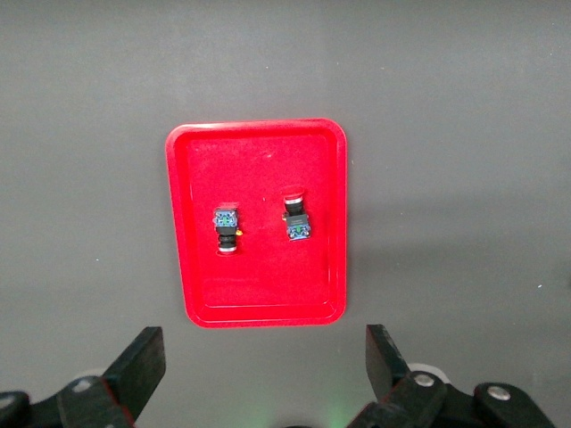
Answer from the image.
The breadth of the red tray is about 26.7 cm.
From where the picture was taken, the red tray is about 58.7 cm away.
